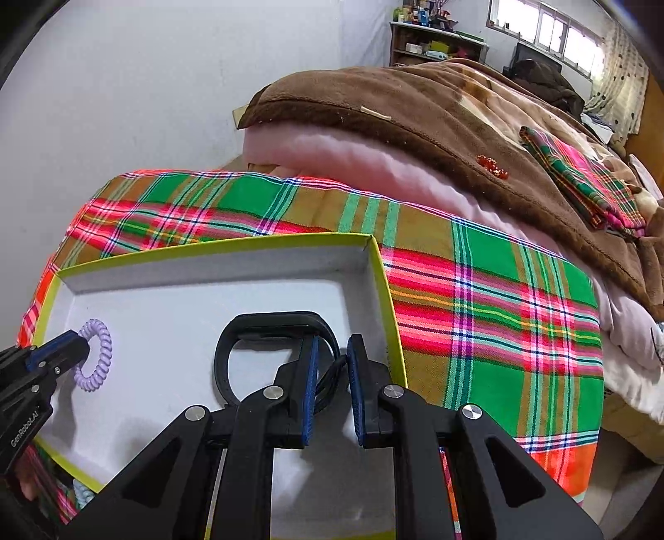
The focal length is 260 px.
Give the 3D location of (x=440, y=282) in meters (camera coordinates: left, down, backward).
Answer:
(-0.071, 0.002, -0.153)

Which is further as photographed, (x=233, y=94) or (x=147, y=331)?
(x=233, y=94)

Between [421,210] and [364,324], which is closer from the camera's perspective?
[364,324]

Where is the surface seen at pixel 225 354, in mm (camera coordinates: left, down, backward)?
(55, 40, -123)

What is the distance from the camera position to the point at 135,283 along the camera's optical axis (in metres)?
0.151

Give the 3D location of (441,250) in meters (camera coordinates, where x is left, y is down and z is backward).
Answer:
(-0.078, -0.020, -0.164)

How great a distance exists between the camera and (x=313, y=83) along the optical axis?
0.961ft

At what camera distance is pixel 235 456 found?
0.154 feet

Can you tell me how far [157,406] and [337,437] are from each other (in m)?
0.105

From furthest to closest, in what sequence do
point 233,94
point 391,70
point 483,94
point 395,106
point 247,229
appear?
point 233,94
point 483,94
point 391,70
point 395,106
point 247,229

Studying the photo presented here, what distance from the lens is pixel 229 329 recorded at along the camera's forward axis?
4.88 inches

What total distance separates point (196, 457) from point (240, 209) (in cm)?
17.5

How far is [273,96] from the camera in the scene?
0.981 feet

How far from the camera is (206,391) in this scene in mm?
119

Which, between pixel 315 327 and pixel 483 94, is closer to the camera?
pixel 315 327

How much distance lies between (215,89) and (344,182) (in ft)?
2.762

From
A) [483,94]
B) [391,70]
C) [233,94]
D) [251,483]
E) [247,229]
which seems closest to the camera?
[251,483]

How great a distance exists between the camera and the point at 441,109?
11.93 inches

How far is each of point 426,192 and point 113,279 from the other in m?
0.314

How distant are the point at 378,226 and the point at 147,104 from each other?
34.42 inches

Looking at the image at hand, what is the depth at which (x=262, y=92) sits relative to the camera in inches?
12.83

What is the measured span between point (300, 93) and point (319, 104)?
1.80 inches

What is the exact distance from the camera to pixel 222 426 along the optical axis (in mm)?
63
